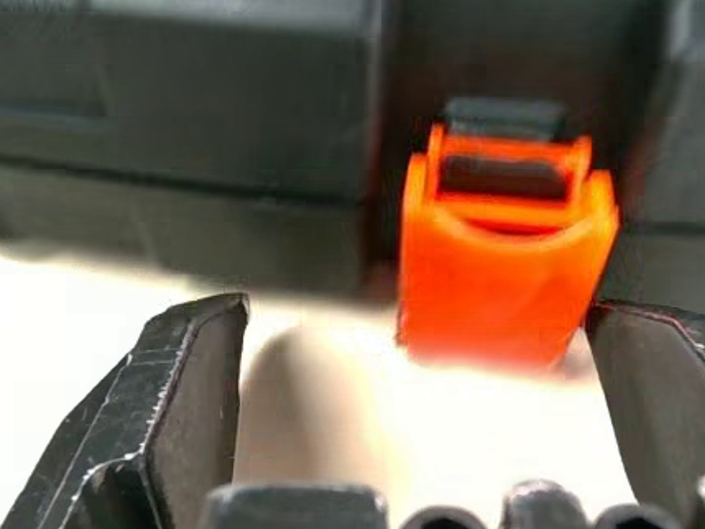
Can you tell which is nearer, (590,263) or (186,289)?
(590,263)

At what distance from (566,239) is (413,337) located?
29mm

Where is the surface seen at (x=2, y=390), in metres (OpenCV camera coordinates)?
(-0.061, 0.022, 0.113)

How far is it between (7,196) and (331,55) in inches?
2.57

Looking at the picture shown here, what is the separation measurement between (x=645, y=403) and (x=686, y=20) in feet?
0.154

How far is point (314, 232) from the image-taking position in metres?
0.099

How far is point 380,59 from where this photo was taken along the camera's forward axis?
3.12 inches

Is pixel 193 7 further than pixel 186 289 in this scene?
No

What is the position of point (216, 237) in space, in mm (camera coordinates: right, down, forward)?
(-22, -4, 105)

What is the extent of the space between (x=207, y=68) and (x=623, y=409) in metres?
0.072

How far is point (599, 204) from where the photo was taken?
0.083 m

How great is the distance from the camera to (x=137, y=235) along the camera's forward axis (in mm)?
113

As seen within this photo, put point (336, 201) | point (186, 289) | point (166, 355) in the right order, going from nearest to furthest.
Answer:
point (166, 355) < point (336, 201) < point (186, 289)

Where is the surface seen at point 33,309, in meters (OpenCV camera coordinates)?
(-0.060, 0.009, 0.123)

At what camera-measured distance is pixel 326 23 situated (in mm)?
77

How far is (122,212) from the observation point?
0.106 m

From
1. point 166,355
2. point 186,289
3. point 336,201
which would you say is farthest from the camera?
point 186,289

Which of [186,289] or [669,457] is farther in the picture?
[186,289]

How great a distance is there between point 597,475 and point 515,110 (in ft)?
0.190

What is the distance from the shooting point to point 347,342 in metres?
0.114

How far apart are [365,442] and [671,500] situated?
0.153ft

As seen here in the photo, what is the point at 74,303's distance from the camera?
123mm

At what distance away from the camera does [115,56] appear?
0.085 metres
